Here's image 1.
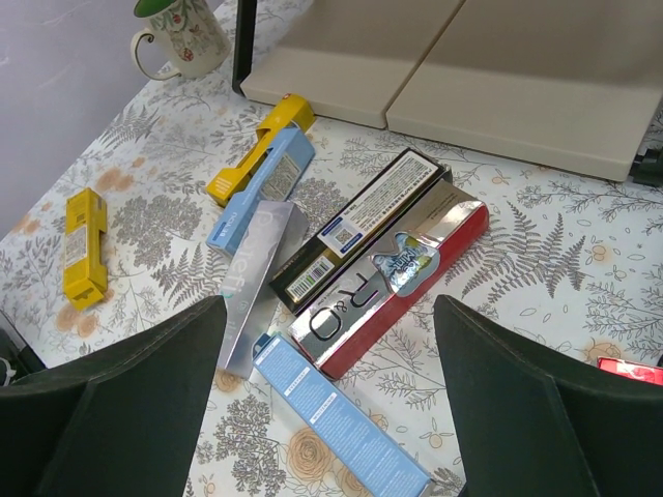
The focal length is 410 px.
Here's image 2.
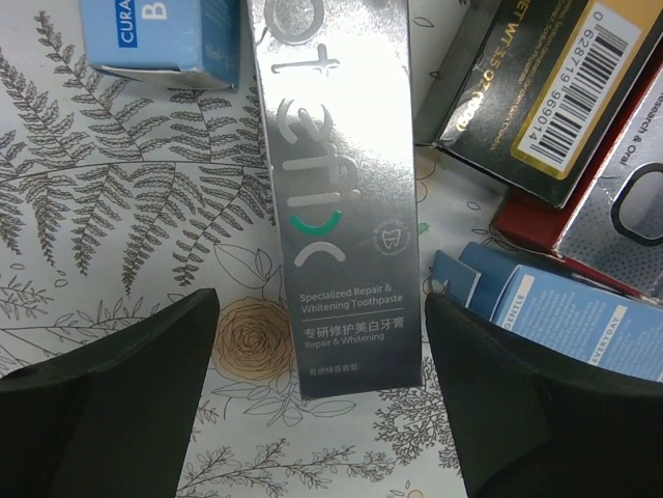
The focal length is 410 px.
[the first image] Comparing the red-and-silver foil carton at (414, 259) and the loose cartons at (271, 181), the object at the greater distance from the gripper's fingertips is the loose cartons.
